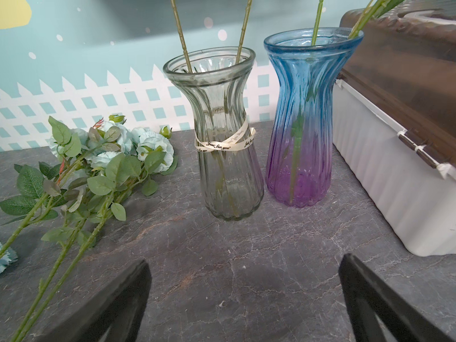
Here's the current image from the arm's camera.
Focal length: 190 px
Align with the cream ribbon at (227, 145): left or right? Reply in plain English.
In the photo, the cream ribbon at (227, 145) is found to the left of the gripper.
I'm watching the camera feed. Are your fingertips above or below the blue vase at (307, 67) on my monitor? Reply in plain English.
The fingertips appear below the blue vase at (307, 67) in the shot.
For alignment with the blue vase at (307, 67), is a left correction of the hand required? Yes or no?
no
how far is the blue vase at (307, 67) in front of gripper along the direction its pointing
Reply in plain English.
The forward distance from the fingertips along the tool axis to the blue vase at (307, 67) is 15 centimetres.
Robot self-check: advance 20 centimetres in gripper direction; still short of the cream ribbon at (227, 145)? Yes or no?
no
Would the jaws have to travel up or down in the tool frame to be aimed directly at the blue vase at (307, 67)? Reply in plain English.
In the gripper's own frame, pointing straight at the blue vase at (307, 67) requires the gripper to move up.
